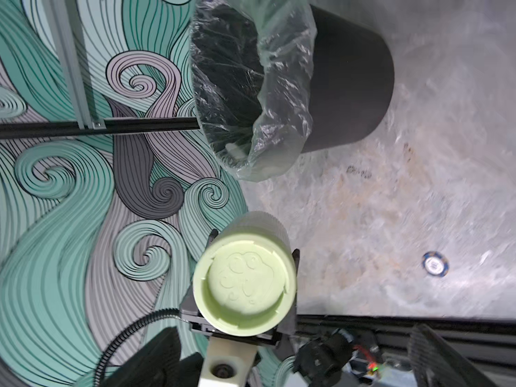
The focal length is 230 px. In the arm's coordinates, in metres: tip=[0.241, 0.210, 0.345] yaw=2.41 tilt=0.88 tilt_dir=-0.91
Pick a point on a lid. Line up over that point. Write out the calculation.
Lid: pixel (244, 285)
Going straight down, the gripper lands at: (494, 190)
Offset right in the image ~ -0.088 m
Offset up in the image ~ -0.038 m
Image right, in the arm's axes = (cos(yaw), sin(yaw)) = (cos(2.41), sin(2.41)) = (-0.744, 0.668)
Image up, in the arm's axes = (-sin(yaw), cos(yaw)) = (-0.668, -0.744)
Move = offset right * image right + offset up * image up = -0.088 * (-0.744, 0.668) + (-0.038) * (-0.668, -0.744) = (0.091, -0.031) m
New position = tip + move = (0.241, 0.210) + (0.091, -0.031) = (0.332, 0.179) m
Length of the move = sqrt(0.091**2 + (-0.031)**2) = 0.096 m
Lined up to begin with (within 0.02 m)? 0.096 >= 0.02, so no
